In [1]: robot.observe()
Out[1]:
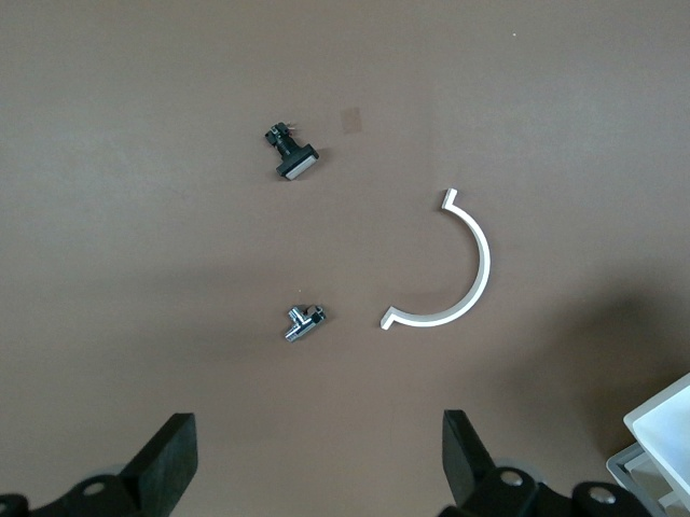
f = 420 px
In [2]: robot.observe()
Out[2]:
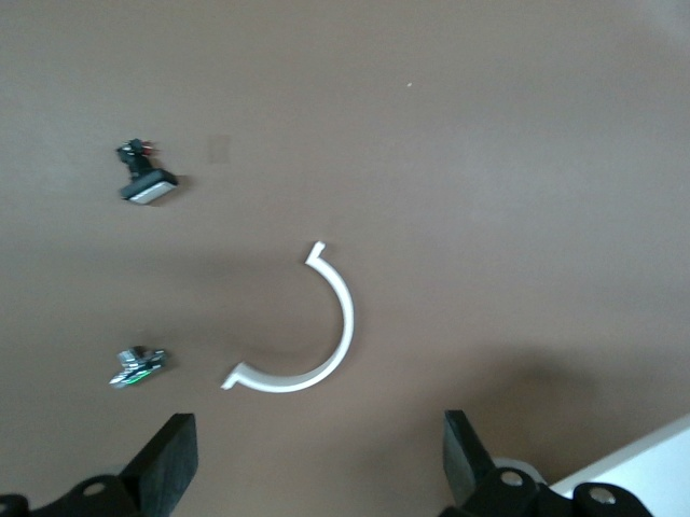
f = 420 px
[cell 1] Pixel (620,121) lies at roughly 0.498 m from the camera.
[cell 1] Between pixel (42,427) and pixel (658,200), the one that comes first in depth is pixel (658,200).
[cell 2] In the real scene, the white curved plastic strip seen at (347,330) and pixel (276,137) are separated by 0.223 m, point to point.
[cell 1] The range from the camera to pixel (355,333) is 0.554 m.
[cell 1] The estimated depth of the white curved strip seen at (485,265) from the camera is 0.521 m.
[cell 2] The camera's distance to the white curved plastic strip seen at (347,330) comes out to 0.462 m.
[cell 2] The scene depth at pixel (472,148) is 0.454 m.
